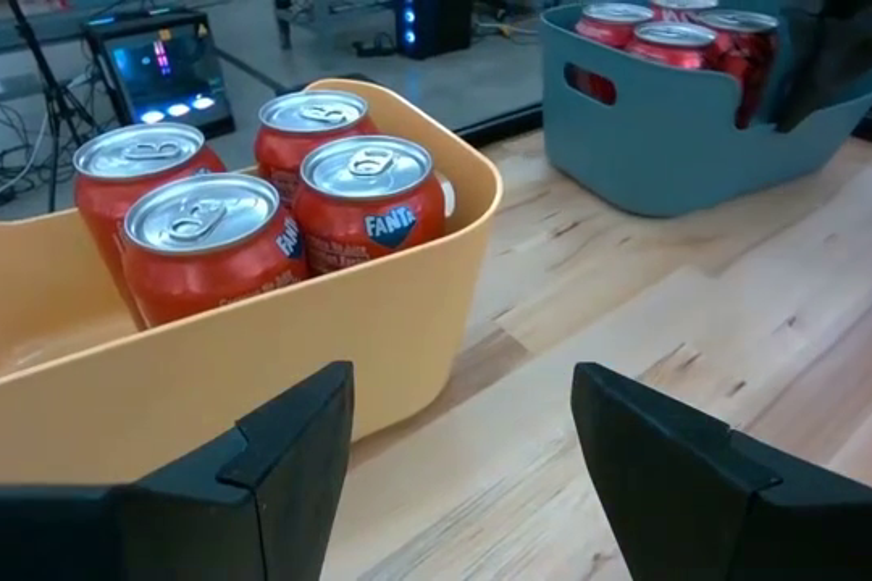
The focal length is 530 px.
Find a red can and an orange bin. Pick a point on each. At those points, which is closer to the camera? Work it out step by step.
Red can: at (370, 194), depth ≈ 22.0 cm
Orange bin: at (44, 396), depth ≈ 16.4 cm
Compare the depths: 16.4 < 22.0
Answer: orange bin
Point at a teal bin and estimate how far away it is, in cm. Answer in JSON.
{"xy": [654, 150], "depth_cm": 38.7}
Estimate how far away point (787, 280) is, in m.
0.357
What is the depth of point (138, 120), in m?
2.627
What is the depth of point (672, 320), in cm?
32.9
